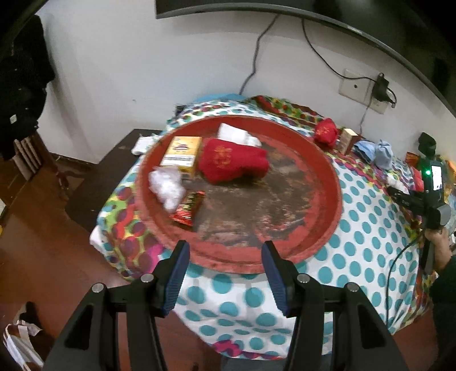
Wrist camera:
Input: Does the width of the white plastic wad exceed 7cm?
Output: No.
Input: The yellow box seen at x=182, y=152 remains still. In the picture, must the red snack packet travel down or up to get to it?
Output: Up.
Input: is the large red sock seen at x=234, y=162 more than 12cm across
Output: No.
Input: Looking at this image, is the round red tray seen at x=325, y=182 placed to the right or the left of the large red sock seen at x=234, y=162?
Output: Right.
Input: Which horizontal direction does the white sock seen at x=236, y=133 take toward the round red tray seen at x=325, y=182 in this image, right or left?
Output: Right.
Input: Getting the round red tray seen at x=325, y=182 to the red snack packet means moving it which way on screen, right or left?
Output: Left.
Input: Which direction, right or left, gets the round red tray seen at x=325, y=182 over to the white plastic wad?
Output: Left.
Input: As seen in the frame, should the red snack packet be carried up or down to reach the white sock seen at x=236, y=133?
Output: Up.
